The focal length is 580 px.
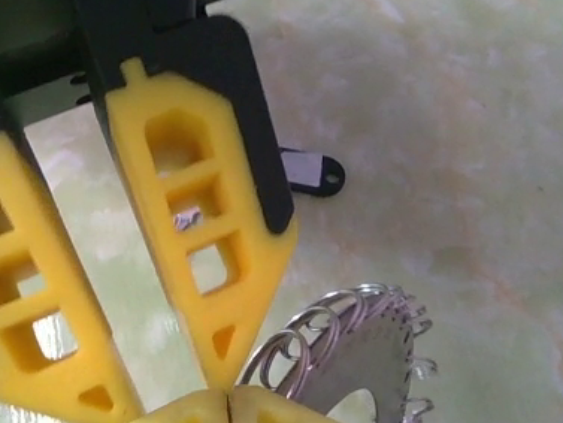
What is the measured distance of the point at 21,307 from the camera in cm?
9.2

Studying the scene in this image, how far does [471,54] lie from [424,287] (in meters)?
0.134

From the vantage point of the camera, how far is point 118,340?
251 mm

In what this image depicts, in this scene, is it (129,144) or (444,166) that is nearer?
(129,144)

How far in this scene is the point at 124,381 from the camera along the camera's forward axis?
102 millimetres

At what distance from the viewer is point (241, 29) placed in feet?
0.322

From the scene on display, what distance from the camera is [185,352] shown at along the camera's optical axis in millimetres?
248

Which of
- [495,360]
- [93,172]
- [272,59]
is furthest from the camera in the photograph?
[272,59]

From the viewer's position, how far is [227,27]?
0.320 ft

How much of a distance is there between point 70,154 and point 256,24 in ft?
0.422

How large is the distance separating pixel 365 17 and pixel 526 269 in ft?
0.529

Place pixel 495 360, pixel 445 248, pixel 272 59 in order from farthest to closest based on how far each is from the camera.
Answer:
pixel 272 59
pixel 445 248
pixel 495 360

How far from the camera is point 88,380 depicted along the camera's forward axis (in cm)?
9.8

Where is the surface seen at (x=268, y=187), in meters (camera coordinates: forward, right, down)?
(0.105, -0.003, -0.004)

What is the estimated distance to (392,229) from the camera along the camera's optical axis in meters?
0.271

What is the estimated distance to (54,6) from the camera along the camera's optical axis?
0.097m

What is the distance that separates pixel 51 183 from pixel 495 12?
25.6 cm

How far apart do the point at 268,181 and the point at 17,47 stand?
53mm

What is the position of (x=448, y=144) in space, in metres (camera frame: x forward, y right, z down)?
(0.291, 0.080, -0.033)

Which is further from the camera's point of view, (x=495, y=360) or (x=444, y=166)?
(x=444, y=166)

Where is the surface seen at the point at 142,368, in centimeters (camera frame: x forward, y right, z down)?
(24.6, -5.9, 6.7)

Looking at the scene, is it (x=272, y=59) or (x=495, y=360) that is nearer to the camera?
(x=495, y=360)

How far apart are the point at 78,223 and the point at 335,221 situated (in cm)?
12.4
